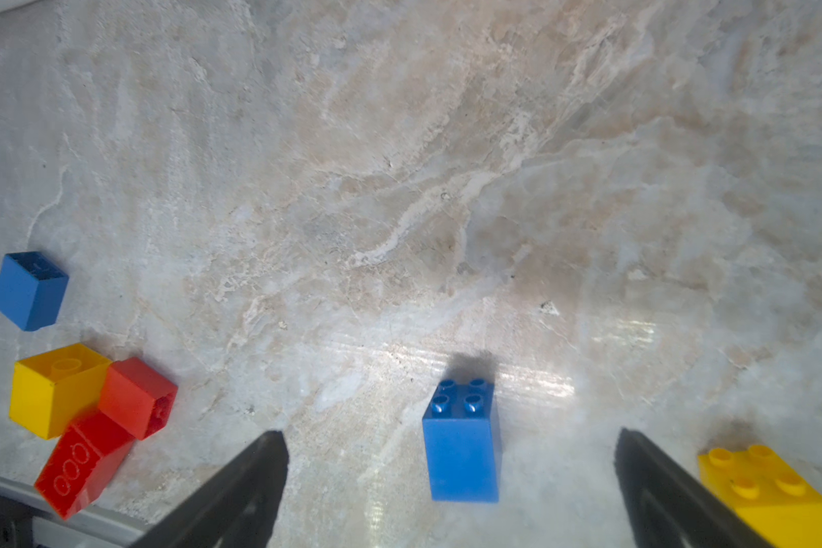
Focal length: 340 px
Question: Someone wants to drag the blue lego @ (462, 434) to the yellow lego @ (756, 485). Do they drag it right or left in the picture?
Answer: Right

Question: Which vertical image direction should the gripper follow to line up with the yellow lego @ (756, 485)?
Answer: Down

